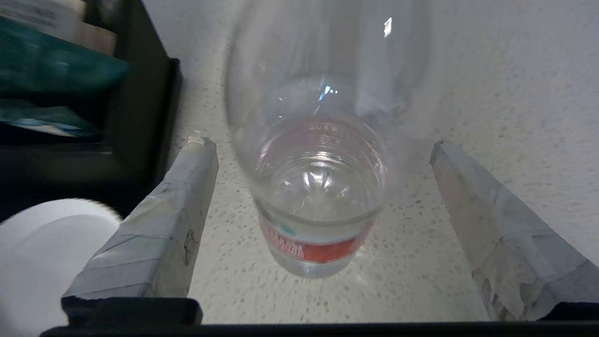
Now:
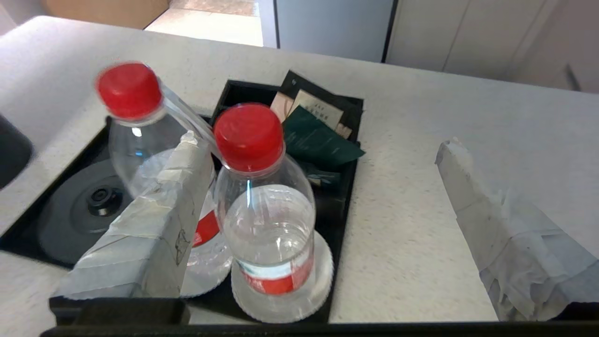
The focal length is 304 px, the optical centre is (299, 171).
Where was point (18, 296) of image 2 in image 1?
out of view
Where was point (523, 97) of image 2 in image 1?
out of view
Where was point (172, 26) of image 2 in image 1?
out of view
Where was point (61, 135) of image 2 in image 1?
out of view
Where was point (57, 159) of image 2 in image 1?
out of view
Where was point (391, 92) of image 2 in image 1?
out of view
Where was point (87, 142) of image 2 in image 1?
out of view
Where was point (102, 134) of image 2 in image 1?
out of view
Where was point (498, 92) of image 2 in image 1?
out of view
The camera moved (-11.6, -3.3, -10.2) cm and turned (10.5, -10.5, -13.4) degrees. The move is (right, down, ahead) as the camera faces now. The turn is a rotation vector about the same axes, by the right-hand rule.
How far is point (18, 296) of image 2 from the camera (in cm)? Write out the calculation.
Match in image 1: out of view, so can't triangulate
Depth by eye ≈ 26.3 cm
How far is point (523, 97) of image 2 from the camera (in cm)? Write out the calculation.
Match in image 1: out of view, so can't triangulate
Depth by eye ≈ 44.4 cm
